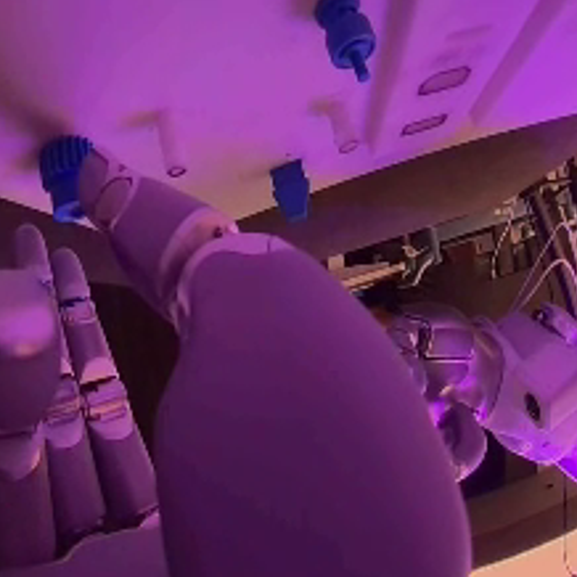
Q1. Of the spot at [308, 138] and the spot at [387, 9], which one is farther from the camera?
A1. spot at [308, 138]

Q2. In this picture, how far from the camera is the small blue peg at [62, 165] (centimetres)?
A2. 10.0

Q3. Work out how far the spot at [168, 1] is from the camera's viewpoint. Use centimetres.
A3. 7.5

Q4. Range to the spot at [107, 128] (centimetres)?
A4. 11.0

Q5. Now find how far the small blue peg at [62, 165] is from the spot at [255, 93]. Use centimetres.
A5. 7.3

